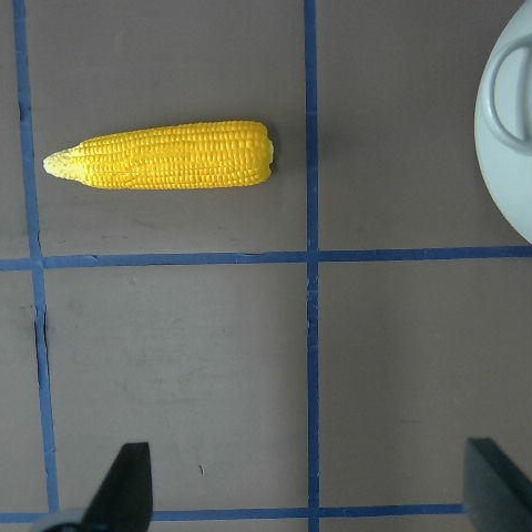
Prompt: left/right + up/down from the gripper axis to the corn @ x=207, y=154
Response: left by 2.2 in, then up by 4.7 in

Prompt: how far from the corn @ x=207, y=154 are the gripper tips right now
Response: 11.0 in

